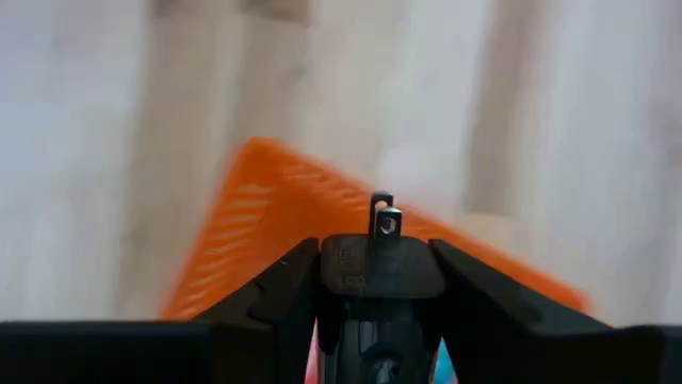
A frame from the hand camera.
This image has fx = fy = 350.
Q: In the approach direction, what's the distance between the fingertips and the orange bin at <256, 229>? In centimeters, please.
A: It's 6.7 cm.
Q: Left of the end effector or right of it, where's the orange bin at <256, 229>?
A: Looks like left.
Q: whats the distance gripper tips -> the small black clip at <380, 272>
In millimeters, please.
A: 29 mm away.
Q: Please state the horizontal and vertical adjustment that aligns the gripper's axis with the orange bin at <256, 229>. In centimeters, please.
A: It's 5.6 cm to the left and 2.5 cm down.
